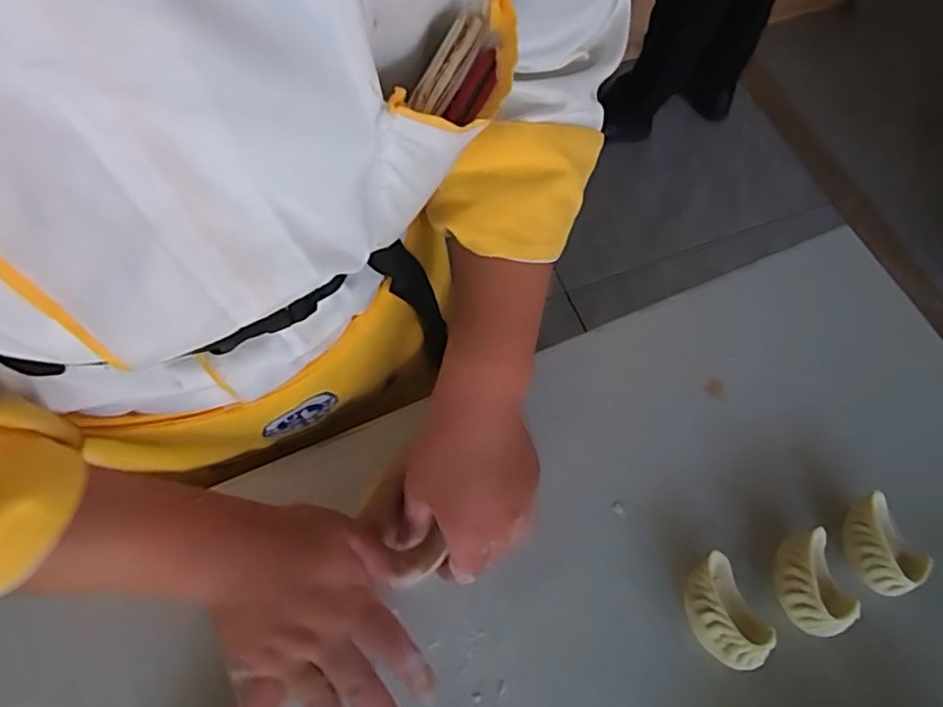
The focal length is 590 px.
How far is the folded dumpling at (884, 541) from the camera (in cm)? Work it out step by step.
Opposite edges: (851, 506), (913, 590)
Actual span ~ 7.3 cm
Span in pixels = sqrt((913 - 851)**2 + (590 - 506)**2) = 104 px
Depth = focal length * actual span / span in pixels = 590 * 7.3 / 104 = 41.4 cm
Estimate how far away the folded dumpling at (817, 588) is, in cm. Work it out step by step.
Opposite edges: (789, 536), (835, 636)
Actual span ~ 7.4 cm
Span in pixels = sqrt((835 - 789)**2 + (636 - 536)**2) = 110 px
Depth = focal length * actual span / span in pixels = 590 * 7.4 / 110 = 39.7 cm
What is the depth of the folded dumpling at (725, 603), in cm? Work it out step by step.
Opposite edges: (694, 569), (758, 668)
Actual span ~ 7.8 cm
Span in pixels = sqrt((758 - 694)**2 + (668 - 569)**2) = 118 px
Depth = focal length * actual span / span in pixels = 590 * 7.8 / 118 = 39.0 cm
